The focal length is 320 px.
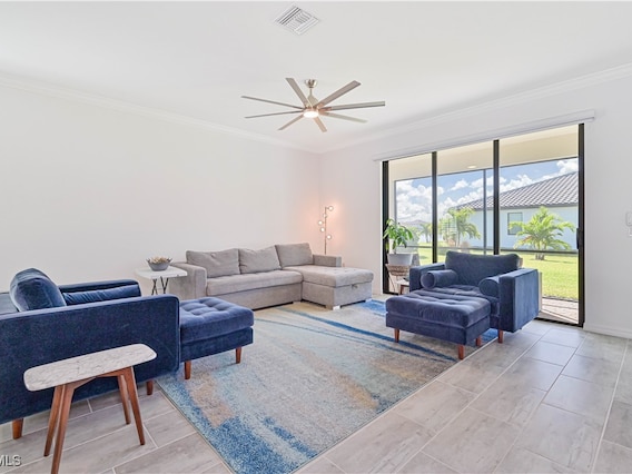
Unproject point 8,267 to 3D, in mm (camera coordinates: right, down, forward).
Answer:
(-3355, 335, 3371)

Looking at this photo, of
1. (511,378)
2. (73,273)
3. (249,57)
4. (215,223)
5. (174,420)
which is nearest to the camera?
(174,420)

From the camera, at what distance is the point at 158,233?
4.48 metres

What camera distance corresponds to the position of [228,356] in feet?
9.59

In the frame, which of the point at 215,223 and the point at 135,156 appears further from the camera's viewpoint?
the point at 215,223

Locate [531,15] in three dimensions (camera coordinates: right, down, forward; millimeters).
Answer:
(1626, -1683, 2549)

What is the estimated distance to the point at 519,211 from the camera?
4376 millimetres

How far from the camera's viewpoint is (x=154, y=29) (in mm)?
2573

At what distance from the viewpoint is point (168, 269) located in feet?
13.2

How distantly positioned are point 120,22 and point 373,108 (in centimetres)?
304

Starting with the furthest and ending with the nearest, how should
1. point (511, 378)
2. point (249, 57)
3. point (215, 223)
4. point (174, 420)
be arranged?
point (215, 223), point (249, 57), point (511, 378), point (174, 420)

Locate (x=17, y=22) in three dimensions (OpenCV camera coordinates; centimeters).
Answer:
(-235, -168, 244)

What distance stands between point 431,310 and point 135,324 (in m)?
2.43

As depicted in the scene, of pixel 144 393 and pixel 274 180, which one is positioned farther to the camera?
pixel 274 180

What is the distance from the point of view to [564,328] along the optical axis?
3.79m

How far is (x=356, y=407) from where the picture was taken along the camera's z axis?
213cm

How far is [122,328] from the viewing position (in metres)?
1.98

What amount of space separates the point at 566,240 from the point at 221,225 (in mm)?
4687

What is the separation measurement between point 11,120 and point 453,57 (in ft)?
15.2

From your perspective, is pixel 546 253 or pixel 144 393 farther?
pixel 546 253

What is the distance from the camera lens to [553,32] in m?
2.80

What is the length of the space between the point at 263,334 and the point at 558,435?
2.55m

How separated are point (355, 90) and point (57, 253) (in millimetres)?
3984
